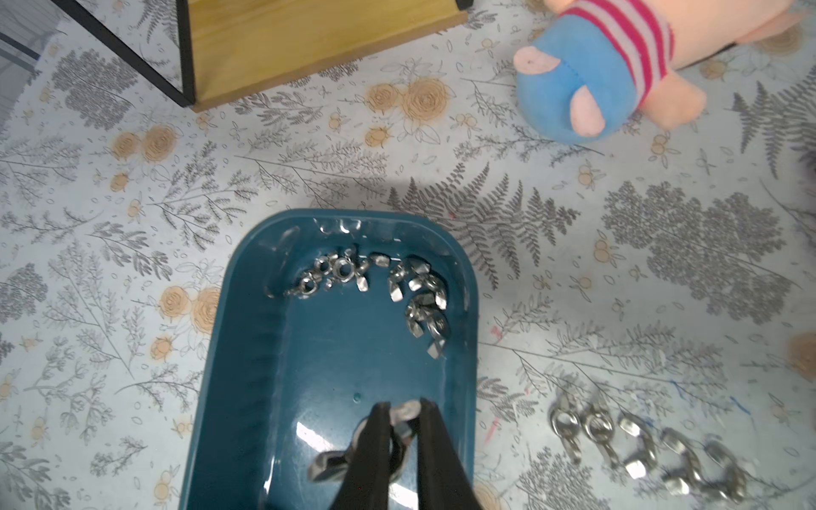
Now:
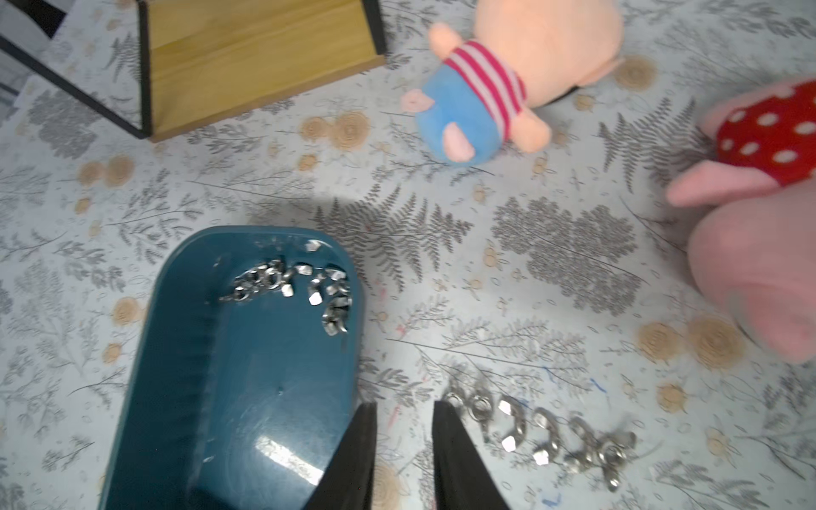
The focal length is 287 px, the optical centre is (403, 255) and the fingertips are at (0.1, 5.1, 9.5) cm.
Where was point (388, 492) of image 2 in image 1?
out of view
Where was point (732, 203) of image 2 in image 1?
out of view
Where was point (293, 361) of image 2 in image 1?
[373, 365]
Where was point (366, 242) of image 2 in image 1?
[451, 231]
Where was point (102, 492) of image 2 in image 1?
out of view
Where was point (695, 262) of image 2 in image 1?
out of view
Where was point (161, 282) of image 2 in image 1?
[232, 272]
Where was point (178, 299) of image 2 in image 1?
[246, 292]
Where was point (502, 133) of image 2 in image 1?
[638, 101]
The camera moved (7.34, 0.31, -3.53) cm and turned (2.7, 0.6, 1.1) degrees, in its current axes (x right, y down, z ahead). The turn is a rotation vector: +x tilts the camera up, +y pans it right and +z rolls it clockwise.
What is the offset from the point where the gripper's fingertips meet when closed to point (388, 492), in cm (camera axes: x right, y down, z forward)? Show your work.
Same point in image 1: out of view, so can't triangulate
Depth by eye: about 22.7 cm
Right of the camera: about -1.2 cm
Down from the camera: about 17.6 cm
From the fingertips = (right, down, depth) - fingertips = (-1.2, 17.6, 22.7) - (0.1, 5.1, 9.5) = (-1.3, 12.5, 13.2) cm
Is that point where the fingertips would close? no
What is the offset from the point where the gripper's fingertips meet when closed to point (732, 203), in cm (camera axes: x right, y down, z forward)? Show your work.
Same point in image 1: out of view, so can't triangulate
Depth by eye: about 19.4 cm
Right of the camera: about 22.3 cm
Down from the camera: about -3.3 cm
From the fingertips = (right, down, depth) - fingertips = (22.3, -3.3, 19.4) - (0.1, 5.1, 9.5) = (22.2, -8.4, 9.9) cm
Is that point where the fingertips would close? no
